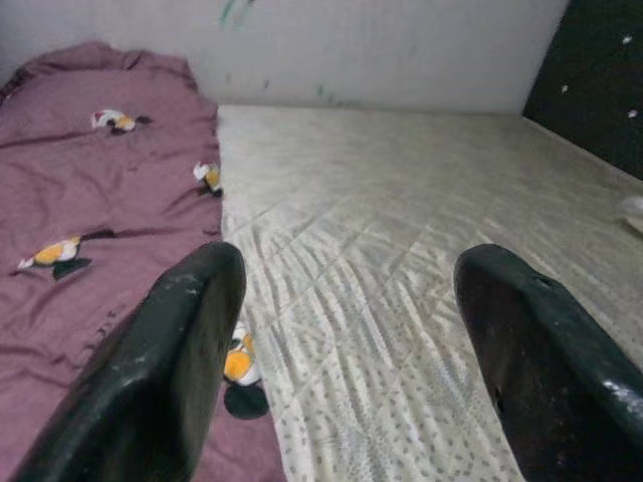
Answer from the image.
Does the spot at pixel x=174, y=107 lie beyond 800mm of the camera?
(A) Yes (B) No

A

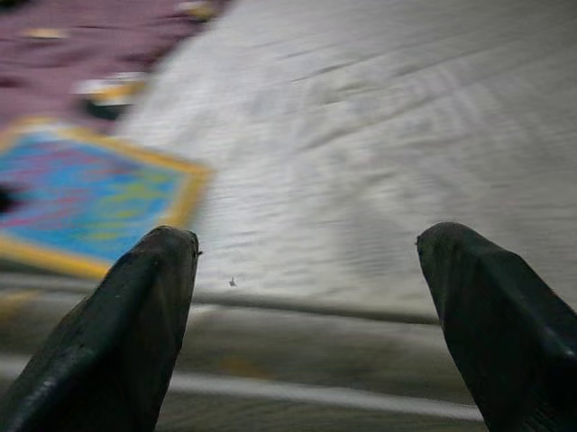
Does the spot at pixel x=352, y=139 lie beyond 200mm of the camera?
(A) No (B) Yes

B

